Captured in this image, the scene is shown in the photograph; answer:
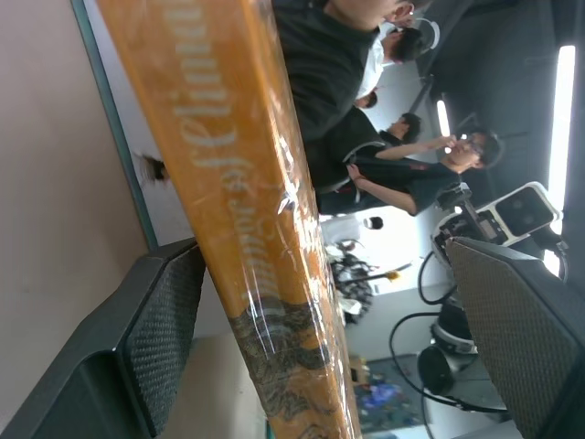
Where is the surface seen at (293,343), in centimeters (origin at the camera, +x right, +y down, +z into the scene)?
(0.0, 3.0, 8.8)

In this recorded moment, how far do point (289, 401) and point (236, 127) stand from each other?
7.6 centimetres

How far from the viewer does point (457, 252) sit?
0.099 metres

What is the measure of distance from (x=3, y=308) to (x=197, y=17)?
68 mm

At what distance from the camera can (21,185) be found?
0.260ft

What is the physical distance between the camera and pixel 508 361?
73 millimetres

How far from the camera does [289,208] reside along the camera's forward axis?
0.230 ft

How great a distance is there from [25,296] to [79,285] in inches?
0.56

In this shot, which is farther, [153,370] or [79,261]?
[79,261]

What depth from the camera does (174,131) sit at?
0.062 metres

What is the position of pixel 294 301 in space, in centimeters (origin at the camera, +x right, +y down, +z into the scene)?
(0.0, 1.8, 8.1)

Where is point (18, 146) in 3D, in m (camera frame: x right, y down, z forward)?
(-0.062, -0.017, 0.080)

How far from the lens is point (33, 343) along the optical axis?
0.076m

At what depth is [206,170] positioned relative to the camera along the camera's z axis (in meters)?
0.065

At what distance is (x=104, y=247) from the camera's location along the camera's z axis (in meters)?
0.097

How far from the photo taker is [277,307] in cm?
8.1

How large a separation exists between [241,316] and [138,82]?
52mm

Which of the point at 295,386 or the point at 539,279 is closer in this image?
the point at 539,279

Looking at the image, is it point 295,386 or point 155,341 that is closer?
point 155,341
